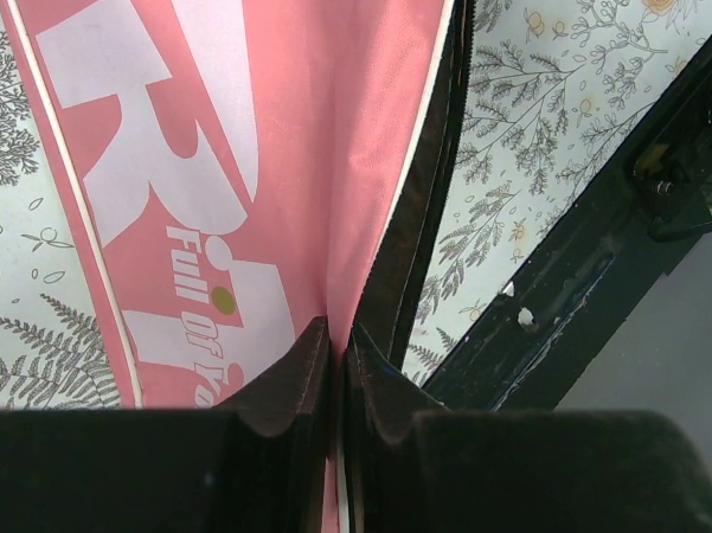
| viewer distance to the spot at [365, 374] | 10 centimetres |
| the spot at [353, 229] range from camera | 12 centimetres |
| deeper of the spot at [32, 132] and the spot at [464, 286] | the spot at [464, 286] |
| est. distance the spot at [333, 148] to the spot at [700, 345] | 46 centimetres |
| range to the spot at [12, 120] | 20 centimetres |
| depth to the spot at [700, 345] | 44 centimetres |
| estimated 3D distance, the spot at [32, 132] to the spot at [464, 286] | 26 centimetres |
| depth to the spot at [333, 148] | 14 centimetres |
